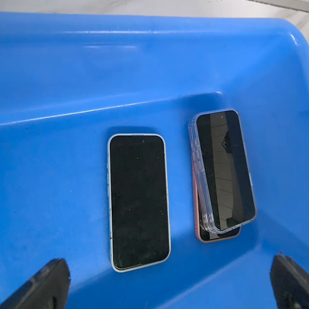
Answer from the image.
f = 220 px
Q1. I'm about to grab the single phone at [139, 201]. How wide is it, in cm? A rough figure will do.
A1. approx. 7 centimetres

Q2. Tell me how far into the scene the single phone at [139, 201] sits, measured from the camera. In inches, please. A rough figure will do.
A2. approx. 11 inches

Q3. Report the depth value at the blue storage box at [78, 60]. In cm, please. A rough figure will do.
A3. approx. 18 centimetres

